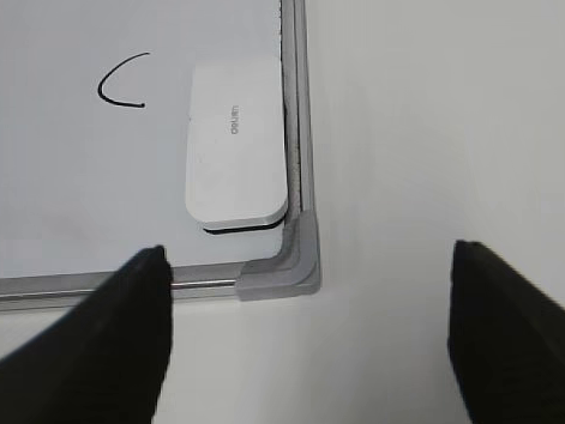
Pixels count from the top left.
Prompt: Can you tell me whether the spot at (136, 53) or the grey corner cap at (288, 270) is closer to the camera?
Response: The grey corner cap at (288, 270).

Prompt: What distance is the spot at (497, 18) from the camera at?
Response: 44.6 centimeters.

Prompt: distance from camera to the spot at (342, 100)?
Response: 42.4 centimeters.

